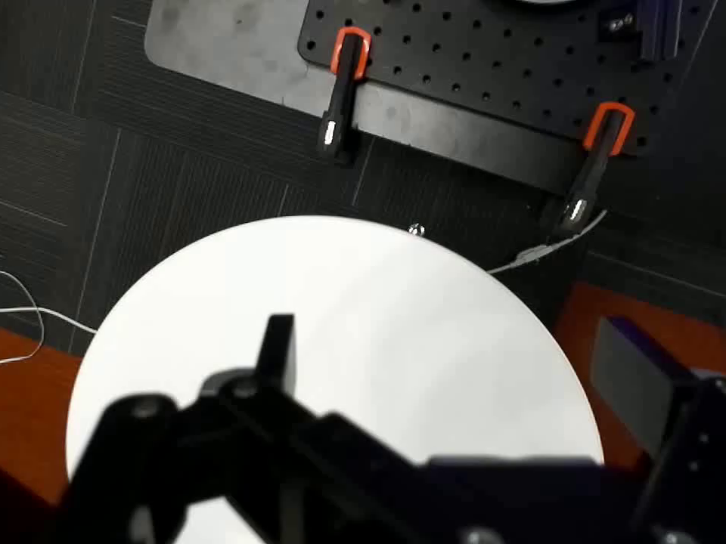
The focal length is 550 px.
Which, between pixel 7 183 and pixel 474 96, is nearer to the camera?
pixel 474 96

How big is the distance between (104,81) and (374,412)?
39.30 inches

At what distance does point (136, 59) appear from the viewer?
3.827 feet

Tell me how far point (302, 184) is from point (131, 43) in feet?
1.585

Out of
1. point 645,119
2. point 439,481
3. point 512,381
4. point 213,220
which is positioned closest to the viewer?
point 439,481

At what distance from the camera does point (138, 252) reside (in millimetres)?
1221

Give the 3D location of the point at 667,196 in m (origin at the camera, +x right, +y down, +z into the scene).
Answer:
(0.294, -0.073, 0.551)

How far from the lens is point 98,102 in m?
1.196

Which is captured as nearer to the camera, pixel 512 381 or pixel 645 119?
pixel 645 119

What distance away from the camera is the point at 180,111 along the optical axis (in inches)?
45.04

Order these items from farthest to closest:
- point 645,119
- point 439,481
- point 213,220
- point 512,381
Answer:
point 213,220 → point 512,381 → point 645,119 → point 439,481

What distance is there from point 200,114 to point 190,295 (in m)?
0.671

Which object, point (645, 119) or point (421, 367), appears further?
point (421, 367)

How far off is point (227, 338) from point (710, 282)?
1158 millimetres

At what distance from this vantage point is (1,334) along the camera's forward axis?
4.785 feet

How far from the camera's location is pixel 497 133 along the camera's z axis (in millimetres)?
549

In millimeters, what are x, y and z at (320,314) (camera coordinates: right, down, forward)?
(-45, 45, 577)

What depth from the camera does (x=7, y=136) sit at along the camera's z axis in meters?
1.247

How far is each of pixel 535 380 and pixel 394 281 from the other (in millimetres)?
177

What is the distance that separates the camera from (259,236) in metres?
0.564

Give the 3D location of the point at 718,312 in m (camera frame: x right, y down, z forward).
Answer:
(0.804, 0.092, 1.299)

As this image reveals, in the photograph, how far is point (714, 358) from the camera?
1.322 meters

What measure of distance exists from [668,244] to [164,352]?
1135 millimetres
